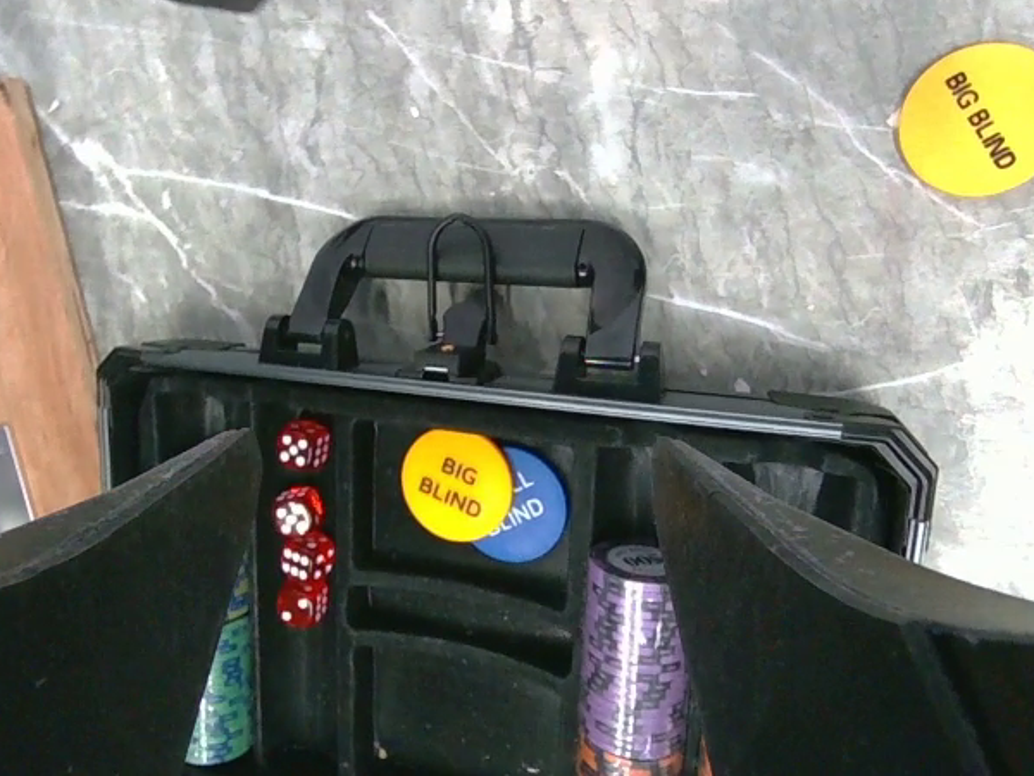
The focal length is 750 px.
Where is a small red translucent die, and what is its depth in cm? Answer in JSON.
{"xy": [304, 440], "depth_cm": 31.7}
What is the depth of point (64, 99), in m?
0.371
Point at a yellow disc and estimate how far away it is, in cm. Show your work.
Pixel: (988, 102)
Opposite edges: (984, 43), (984, 195)
Apparent span = 195 − 43 = 152 px
True span ≈ 4.8 cm
Depth = focal length × true span ÷ apparent span = 750 × 4.8 ÷ 152 = 23.7 cm
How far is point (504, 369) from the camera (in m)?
0.283
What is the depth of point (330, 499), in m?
0.336
